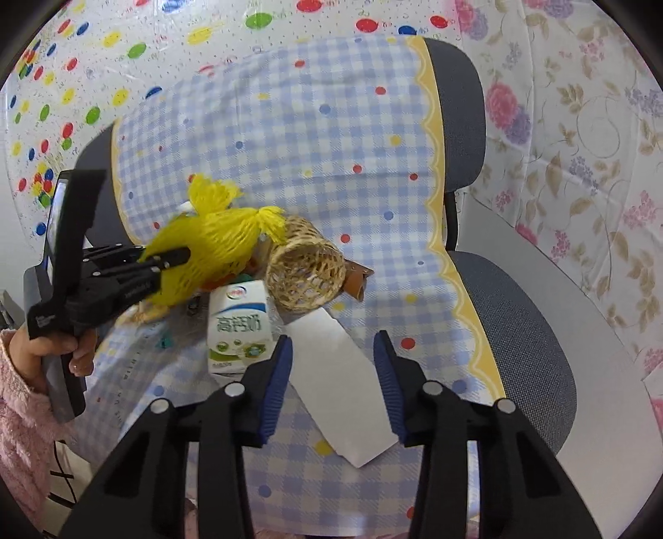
Q1. Distance of point (465, 161) from the lens? (Unit: cm) No need to be exact.
A1. Roughly 31 centimeters from the viewpoint.

Q2. Find the real distance, not the image one, between the blue checked cloth at pixel (290, 137) and the small wicker basket at pixel (305, 276). (Unit: cm) No need to be exact.
A2. Straight line: 20 centimeters.

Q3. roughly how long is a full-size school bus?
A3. about 35 to 45 feet

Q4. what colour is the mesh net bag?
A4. bright yellow

Q5. Tell me the distance from the camera to the blue checked cloth at pixel (290, 137). (Unit: cm) No need to be exact.
A5. I'd estimate 32 centimeters.

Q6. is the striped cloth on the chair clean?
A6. the cloth on the chair isn't striped, it's checked with coloured dots.

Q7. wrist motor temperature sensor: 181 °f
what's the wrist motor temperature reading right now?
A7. 181 °f

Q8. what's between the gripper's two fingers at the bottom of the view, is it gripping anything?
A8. it isn't gripping anything

